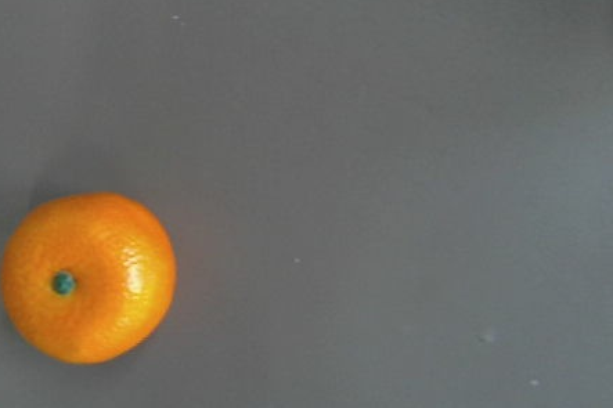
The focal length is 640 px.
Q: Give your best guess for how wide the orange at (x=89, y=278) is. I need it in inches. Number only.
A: 2.8
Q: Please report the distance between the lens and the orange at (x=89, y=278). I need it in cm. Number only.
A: 25.4
